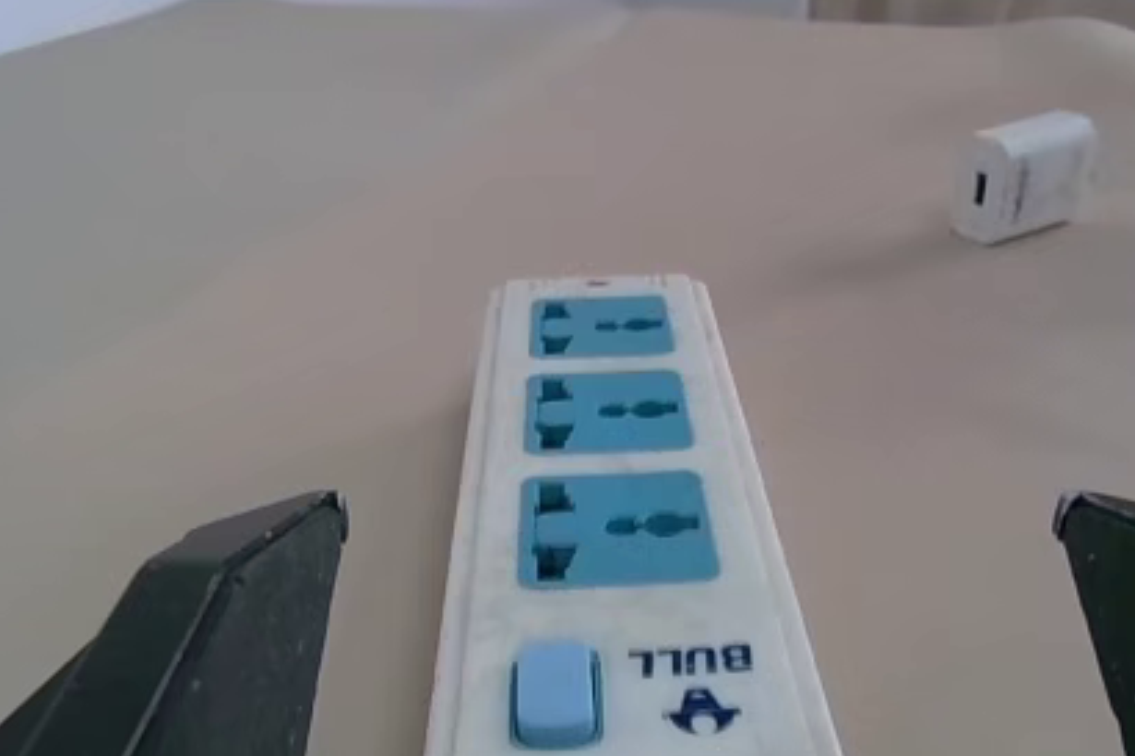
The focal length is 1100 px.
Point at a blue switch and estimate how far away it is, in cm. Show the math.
Location: (549, 693)
Opposite edges: (510, 696), (599, 696)
Span in the image = 599 - 510 = 89 px
Real span ~ 1.2 cm
Depth = focal length * real span / span in the image = 1100 * 1.2 / 89 = 14.8 cm
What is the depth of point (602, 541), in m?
0.181
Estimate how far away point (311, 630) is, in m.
0.096
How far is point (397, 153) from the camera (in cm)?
49.6
